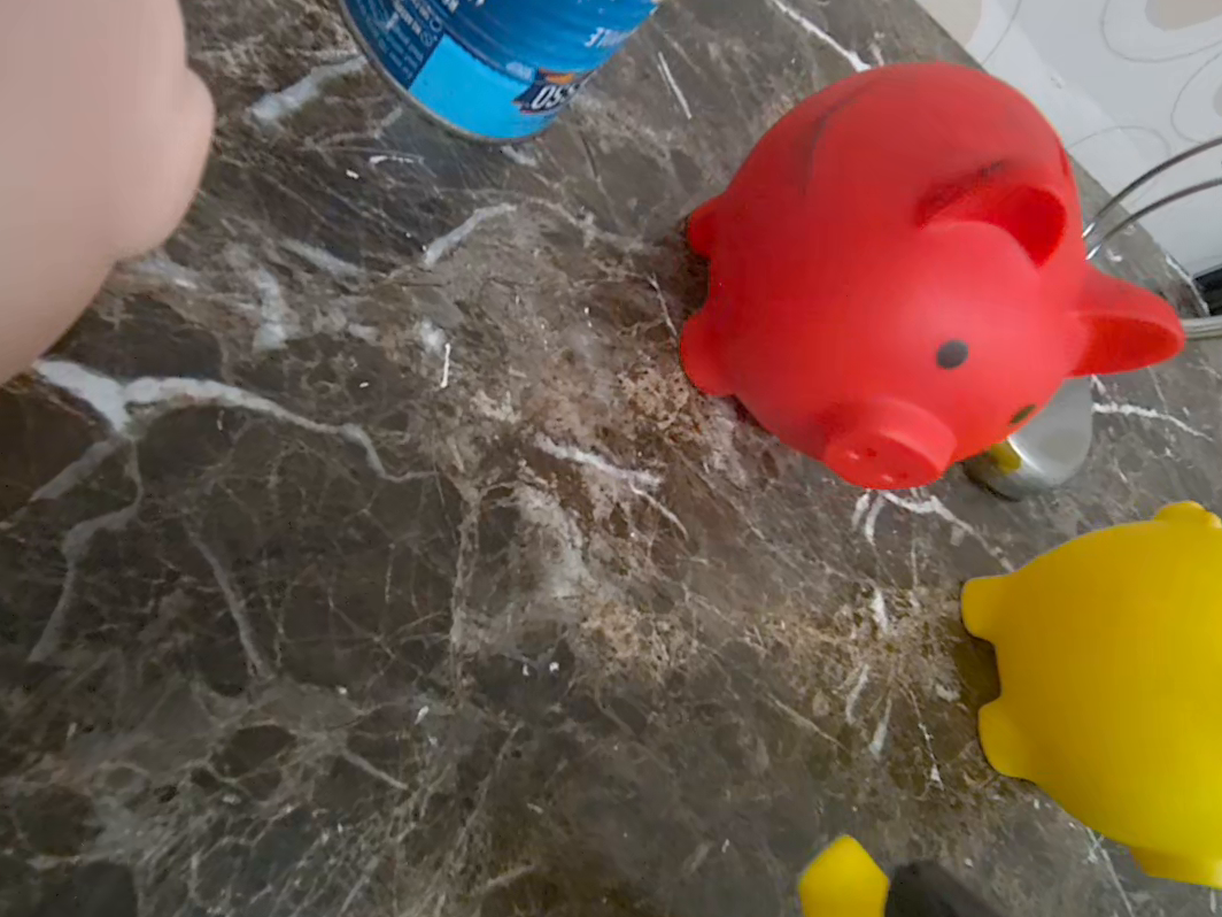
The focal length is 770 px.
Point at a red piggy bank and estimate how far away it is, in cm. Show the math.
Position in the image: (907, 301)
Endpoints: (805, 101), (985, 446)
Apparent span = sqrt((985 - 805)^2 + (446 - 101)^2) = 389 px
Actual span ≈ 10.6 cm
Depth = focal length * actual span / apparent span = 770 * 10.6 / 389 = 21.0 cm
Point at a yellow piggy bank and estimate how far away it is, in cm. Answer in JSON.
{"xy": [1175, 713], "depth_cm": 24.9}
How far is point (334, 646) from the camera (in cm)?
17.2
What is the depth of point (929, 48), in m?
0.455
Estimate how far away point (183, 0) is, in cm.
19.1
